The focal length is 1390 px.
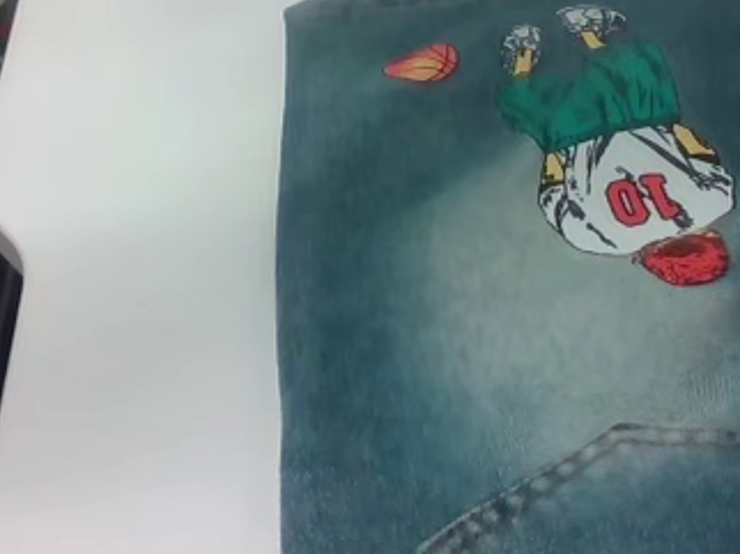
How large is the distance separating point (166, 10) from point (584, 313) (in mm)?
244

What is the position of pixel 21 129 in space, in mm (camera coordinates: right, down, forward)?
(-126, -54, 507)

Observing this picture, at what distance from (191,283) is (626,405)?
0.14 metres

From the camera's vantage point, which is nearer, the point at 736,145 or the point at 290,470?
the point at 290,470

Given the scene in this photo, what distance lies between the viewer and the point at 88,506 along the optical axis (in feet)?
1.22

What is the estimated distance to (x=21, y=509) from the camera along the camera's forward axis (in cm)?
37.6

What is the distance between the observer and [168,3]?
563 mm

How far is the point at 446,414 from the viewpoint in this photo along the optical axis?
0.38 meters

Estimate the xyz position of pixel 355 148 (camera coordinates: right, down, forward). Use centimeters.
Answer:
(-0.5, -4.4, 47.3)

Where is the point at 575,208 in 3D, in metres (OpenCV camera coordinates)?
(0.065, -0.022, 0.436)

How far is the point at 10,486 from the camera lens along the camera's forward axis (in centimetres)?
38.3

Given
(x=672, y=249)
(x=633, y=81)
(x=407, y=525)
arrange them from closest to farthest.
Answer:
(x=407, y=525)
(x=672, y=249)
(x=633, y=81)

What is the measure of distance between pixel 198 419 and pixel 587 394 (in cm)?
10.7

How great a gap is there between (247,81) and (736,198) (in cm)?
18.6

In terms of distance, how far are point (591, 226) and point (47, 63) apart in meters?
0.23

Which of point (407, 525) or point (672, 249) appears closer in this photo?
point (407, 525)

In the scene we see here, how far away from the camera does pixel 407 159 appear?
0.47m

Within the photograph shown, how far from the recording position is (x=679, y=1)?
1.692 feet

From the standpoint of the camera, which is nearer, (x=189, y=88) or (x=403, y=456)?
(x=403, y=456)

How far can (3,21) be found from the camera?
1.85 meters

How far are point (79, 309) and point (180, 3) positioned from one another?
0.586 ft

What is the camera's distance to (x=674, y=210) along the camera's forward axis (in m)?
0.43

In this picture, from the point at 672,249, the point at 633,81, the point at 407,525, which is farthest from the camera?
the point at 633,81
